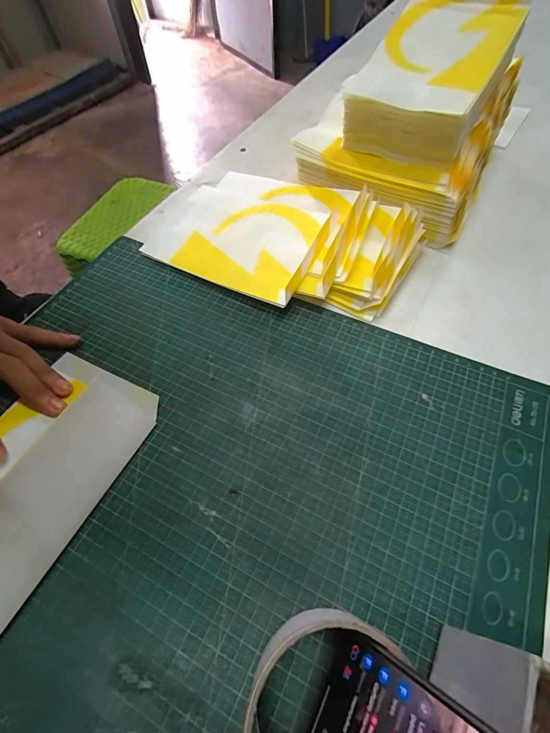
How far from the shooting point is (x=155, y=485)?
0.772ft

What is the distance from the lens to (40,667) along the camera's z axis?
0.611 ft

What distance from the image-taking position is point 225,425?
10.10 inches

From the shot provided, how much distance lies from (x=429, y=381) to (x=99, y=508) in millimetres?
265

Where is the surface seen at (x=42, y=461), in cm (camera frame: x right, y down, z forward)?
(-14.7, 6.0, 21.1)

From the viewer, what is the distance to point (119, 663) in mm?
186

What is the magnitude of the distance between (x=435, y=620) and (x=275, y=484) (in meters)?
0.12

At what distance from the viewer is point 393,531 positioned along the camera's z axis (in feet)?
0.71

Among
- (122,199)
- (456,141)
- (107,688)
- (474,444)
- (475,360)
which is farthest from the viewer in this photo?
(122,199)

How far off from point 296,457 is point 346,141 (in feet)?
1.12

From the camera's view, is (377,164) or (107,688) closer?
(107,688)

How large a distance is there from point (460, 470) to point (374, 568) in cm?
9.2

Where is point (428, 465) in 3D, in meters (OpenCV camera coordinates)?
(0.109, 0.071, 0.237)

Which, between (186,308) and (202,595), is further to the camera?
(186,308)

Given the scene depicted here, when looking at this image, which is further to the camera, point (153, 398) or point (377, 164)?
point (377, 164)

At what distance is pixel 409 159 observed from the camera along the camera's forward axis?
1.124ft

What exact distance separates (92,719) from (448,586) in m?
0.21

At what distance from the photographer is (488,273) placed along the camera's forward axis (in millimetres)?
332

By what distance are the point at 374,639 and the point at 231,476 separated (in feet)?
0.41

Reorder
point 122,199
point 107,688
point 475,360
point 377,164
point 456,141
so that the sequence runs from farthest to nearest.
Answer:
point 122,199 > point 377,164 > point 456,141 > point 475,360 > point 107,688

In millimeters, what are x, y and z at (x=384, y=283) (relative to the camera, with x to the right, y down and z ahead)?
(97, -73, 293)

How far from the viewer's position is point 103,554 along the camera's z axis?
213mm

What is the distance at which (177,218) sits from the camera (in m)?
0.38
